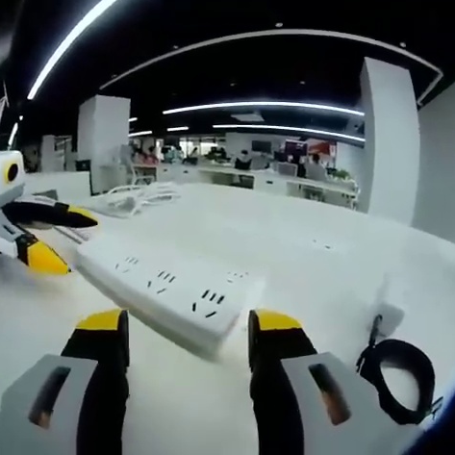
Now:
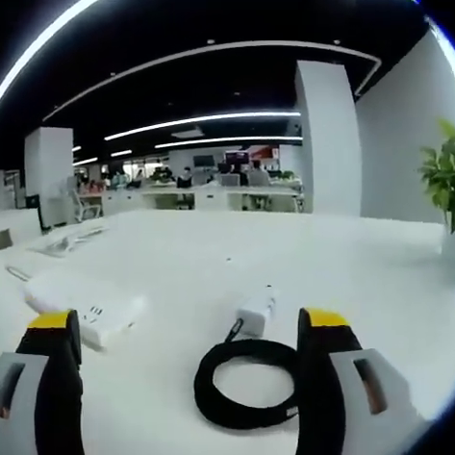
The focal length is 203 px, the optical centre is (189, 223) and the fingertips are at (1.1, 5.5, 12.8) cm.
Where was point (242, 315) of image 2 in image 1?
[383, 311]
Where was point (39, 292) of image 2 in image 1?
[100, 259]
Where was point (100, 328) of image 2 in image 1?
[223, 324]
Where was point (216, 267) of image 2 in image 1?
[317, 254]
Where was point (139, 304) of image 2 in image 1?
[262, 285]
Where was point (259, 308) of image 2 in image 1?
[399, 303]
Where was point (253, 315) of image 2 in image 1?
[395, 312]
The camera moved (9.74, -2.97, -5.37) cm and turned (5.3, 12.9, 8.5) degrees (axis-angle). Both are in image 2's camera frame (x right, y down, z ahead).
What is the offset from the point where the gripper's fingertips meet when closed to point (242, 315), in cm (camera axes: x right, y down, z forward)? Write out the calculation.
Match in image 1: (383, 311)
Lens distortion: too large to triangulate
Depth ≈ 18.0 cm
Right of the camera ≈ 5.3 cm
Down from the camera ≈ 9.1 cm
From the fingertips = (right, down, depth) - fingertips = (5.3, 9.1, 18.0) - (1.1, 5.5, 12.8) = (4.2, 3.6, 5.2) cm
Between the fingers? no
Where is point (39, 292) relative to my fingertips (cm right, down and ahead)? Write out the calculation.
Match in image 1: (100, 259)
Lens distortion: too large to triangulate
Depth ≈ 21.5 cm
Right of the camera ≈ -21.0 cm
Down from the camera ≈ 9.7 cm
From the fingertips = (right, down, depth) - fingertips = (-21.0, 9.7, 21.5) - (1.1, 5.5, 12.8) = (-22.1, 4.2, 8.7) cm
Between the fingers? no
